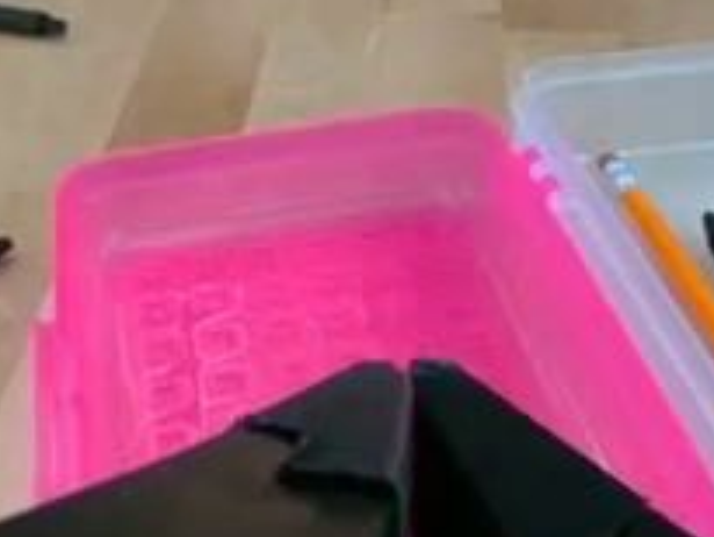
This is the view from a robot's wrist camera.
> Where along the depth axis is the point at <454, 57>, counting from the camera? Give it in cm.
43.5
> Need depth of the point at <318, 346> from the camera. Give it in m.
0.312
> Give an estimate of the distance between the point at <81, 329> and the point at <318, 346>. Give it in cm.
6.4
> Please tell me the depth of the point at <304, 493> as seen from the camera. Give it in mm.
73
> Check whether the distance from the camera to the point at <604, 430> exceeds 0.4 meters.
nope
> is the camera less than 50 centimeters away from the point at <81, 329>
yep
